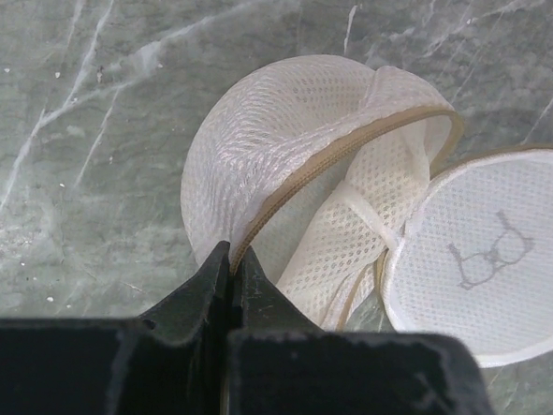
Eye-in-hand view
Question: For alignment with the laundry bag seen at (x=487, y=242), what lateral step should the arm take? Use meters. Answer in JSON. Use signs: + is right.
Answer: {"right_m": 0.161}

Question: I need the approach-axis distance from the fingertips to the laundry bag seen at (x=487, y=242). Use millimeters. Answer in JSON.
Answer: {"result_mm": 69}

